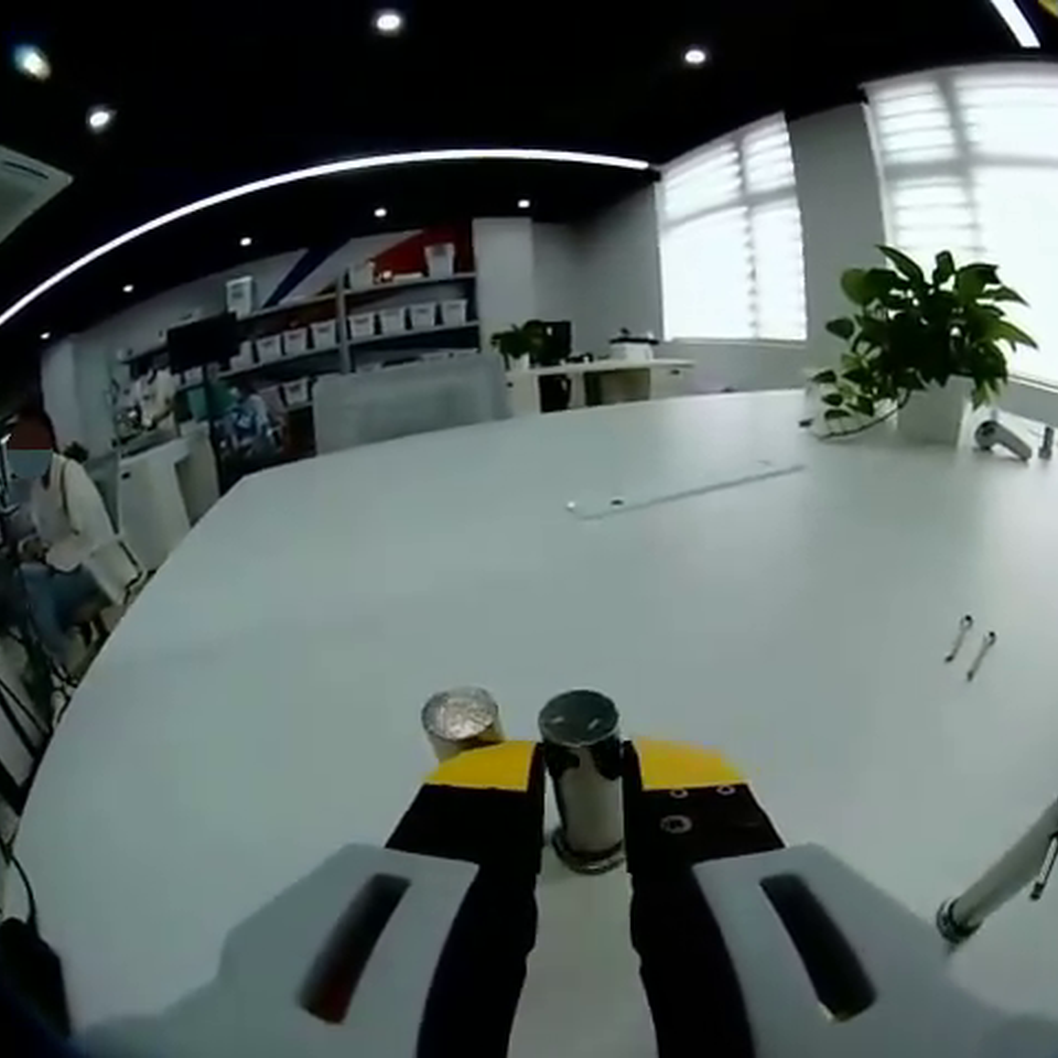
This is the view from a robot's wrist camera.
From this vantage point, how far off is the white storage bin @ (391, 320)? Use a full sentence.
The distance between the lens and the white storage bin @ (391, 320) is 4305 mm.
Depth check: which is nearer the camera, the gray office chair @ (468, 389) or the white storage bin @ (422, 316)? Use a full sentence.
From the camera's viewpoint, the closer of the gray office chair @ (468, 389) and the white storage bin @ (422, 316) is the gray office chair.
